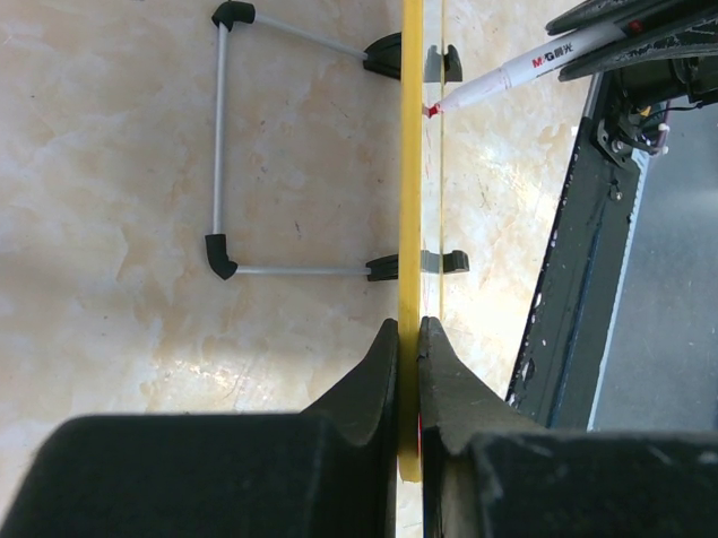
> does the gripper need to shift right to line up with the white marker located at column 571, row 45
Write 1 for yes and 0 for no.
1
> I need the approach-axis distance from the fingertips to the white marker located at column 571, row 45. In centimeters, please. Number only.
9.4
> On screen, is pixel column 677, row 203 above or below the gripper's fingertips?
above
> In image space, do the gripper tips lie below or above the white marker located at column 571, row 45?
below
